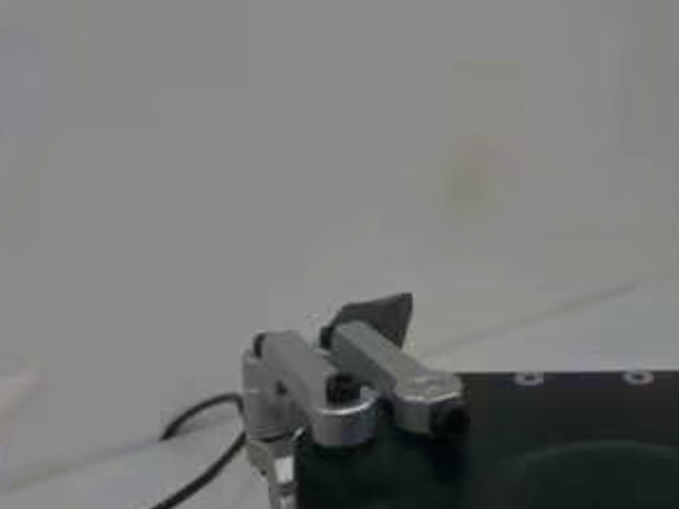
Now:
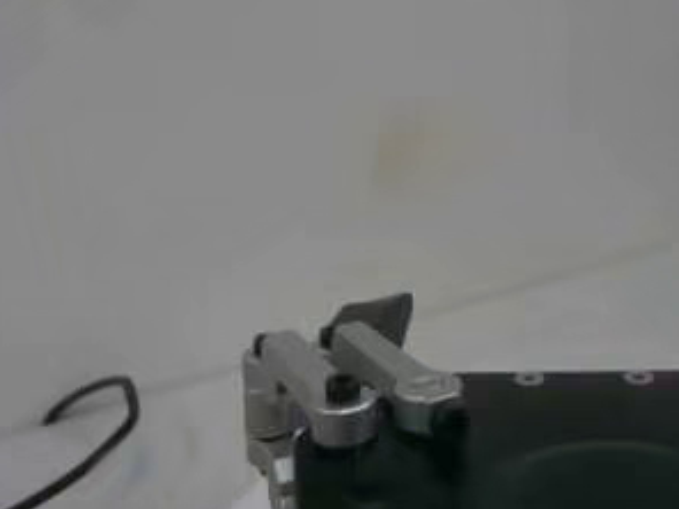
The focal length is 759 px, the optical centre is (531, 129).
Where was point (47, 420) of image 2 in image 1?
[165, 436]
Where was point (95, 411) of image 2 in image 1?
[210, 427]
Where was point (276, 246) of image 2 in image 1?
[357, 273]
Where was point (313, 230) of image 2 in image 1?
[390, 257]
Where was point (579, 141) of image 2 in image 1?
[630, 164]
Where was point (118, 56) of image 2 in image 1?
[213, 107]
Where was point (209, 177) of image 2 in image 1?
[296, 212]
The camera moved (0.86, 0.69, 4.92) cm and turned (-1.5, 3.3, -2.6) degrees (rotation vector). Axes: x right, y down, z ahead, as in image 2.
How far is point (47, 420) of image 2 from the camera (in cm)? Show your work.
In image 1: (165, 436)
Lens distortion: too large to triangulate
Depth ≈ 57.7 cm
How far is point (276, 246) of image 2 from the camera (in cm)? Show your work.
In image 1: (357, 273)
Lens distortion: small
With the camera's turn undone = (357, 273) rotated by (1.5, -3.3, 2.6) degrees = (305, 245)
Shift in x = 305 - 276 = 29 px
Pixels from centre = 305 - 531 = -226 px
Depth = (focal length · move right - pixels from centre · move ahead) / shift = (759 · 0.86 - (-226) · 4.92) / 29 = (652.74 - (-1111.92)) / 29 = 1764.66 / 29 = 60.9 cm
